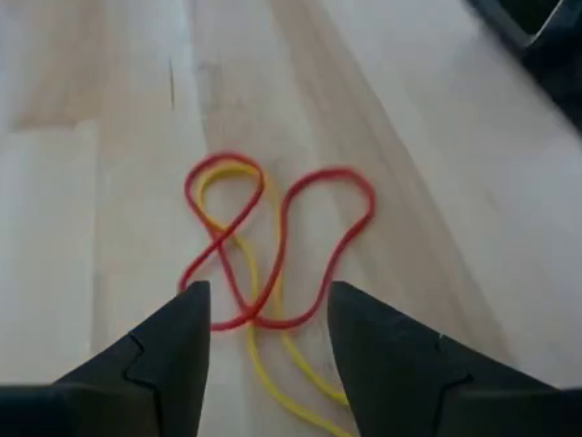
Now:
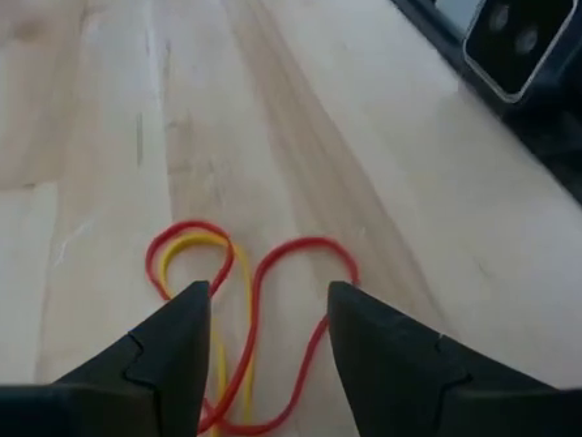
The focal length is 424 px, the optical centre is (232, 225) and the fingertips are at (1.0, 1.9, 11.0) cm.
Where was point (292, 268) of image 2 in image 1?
[316, 194]
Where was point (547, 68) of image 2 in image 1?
[564, 10]
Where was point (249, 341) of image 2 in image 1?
[279, 254]
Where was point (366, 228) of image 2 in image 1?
[385, 162]
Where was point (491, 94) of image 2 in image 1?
[508, 37]
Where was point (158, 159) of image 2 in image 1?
[190, 100]
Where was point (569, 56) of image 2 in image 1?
out of view
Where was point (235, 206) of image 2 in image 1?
[264, 139]
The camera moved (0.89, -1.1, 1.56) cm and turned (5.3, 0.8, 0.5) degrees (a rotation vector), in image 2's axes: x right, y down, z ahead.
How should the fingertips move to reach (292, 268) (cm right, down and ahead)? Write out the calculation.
Same point in image 1: (316, 194)
Lens distortion: small
Corrected for the turn = (316, 194) rotated by (-5.3, -0.8, -0.5) degrees = (310, 233)
Disparity in y = 233 - 268 = -35 px
Pixels from centre = 233 - 225 = 8 px
Depth = (focal length · move down - pixels from centre · move ahead) / disparity = (424 · (-1.1) - 8 · 1.56) / (-35) = (-466.4 - 12.48) / (-35) = -478.88 / (-35) = 13.7 cm
Right of the camera = (x - centre x) · depth / focal length = (292 - 232) · 13.7 / 424 = 1.9 cm
Down from the camera = (y - centre y) · depth / focal length = (268 - 225) · 13.7 / 424 = 1.4 cm
From the fingertips = (right, down, depth) - fingertips = (1.9, 1.4, 13.7) - (1.0, 1.9, 11.0) = (0.9, -0.5, 2.7) cm
Between the fingers? no
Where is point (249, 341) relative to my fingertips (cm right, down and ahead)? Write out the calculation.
Same point in image 1: (279, 254)
Lens distortion: small
Corrected for the turn = (279, 254) rotated by (-5.3, -0.8, -0.5) degrees = (274, 293)
Disparity in y = 293 - 341 = -48 px
Pixels from centre = 293 - 225 = 68 px
Depth = (focal length · move down - pixels from centre · move ahead) / disparity = (424 · (-1.1) - 68 · 1.56) / (-48) = (-466.4 - 106.08) / (-48) = -572.48 / (-48) = 11.9 cm
Right of the camera = (x - centre x) · depth / focal length = (249 - 232) · 11.9 / 424 = 0.5 cm
Down from the camera = (y - centre y) · depth / focal length = (341 - 225) · 11.9 / 424 = 3.3 cm
From the fingertips = (right, down, depth) - fingertips = (0.5, 3.3, 11.9) - (1.0, 1.9, 11.0) = (-0.5, 1.4, 0.9) cm
Between the fingers? maybe
